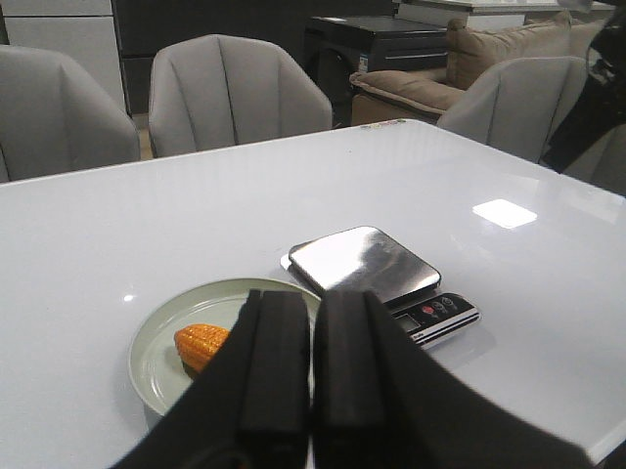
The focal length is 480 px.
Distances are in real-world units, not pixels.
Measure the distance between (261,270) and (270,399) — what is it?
20.92 inches

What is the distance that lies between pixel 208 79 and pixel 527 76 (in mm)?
786

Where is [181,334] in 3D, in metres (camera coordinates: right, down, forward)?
(-0.120, 0.111, 0.437)

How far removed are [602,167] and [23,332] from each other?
1.168m

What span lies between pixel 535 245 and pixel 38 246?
2.213 feet

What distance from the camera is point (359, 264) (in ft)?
1.810

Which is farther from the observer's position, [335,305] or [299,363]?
[335,305]

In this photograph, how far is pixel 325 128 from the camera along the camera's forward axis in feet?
4.228

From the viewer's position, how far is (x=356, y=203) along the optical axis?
0.779 metres

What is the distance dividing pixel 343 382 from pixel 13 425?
1.387 ft

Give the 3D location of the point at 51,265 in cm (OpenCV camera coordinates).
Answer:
(-32.4, 6.5, 59.8)

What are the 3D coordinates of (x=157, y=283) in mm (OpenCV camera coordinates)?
(-185, 84, 571)

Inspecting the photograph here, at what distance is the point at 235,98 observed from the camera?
1286 millimetres

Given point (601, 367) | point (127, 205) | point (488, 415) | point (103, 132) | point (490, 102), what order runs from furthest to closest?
point (490, 102)
point (103, 132)
point (127, 205)
point (601, 367)
point (488, 415)

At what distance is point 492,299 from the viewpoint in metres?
0.568

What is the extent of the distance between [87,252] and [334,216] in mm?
345

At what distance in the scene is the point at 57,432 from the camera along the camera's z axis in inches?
15.37

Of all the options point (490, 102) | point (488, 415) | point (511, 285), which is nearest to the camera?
point (488, 415)

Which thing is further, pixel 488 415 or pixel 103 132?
pixel 103 132

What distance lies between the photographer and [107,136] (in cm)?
105.1

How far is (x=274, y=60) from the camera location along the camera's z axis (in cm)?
129.1

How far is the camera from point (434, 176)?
0.888 metres

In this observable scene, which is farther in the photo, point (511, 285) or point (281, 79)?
point (281, 79)
